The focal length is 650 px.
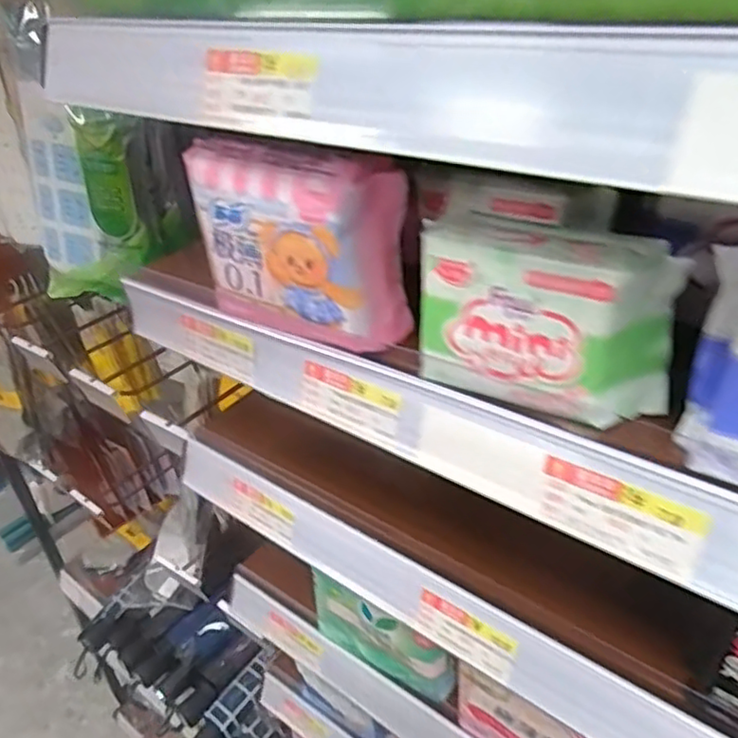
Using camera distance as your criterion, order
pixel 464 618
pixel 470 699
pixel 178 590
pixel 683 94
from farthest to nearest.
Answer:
1. pixel 178 590
2. pixel 470 699
3. pixel 464 618
4. pixel 683 94

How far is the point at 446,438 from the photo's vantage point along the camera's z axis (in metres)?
0.303

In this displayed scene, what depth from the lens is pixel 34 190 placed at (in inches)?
25.06

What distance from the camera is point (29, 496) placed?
132.0 cm

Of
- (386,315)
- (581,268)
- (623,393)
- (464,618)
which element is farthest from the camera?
(464,618)

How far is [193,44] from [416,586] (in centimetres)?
31.9

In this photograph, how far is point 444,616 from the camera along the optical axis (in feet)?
1.281

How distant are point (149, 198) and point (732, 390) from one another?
537 mm

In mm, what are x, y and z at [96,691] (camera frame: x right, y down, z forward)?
(-767, 907, 1800)

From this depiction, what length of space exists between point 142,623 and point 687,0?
119.6 centimetres

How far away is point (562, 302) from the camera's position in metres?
0.243

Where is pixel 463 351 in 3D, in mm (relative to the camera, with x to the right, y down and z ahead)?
(41, -8, 280)

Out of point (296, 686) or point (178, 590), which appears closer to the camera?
point (296, 686)

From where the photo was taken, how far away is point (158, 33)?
288 millimetres

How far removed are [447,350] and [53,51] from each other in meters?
0.258

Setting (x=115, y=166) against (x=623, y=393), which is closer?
(x=623, y=393)

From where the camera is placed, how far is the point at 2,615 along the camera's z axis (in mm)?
2050

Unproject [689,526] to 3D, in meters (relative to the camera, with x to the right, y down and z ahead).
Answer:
(0.120, 0.059, 0.246)

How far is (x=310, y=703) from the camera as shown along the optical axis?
70.0 centimetres

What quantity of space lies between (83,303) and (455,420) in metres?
0.794

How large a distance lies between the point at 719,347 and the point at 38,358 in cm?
73.8

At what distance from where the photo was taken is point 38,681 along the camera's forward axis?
6.044 feet

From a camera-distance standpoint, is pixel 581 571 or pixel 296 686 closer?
pixel 581 571
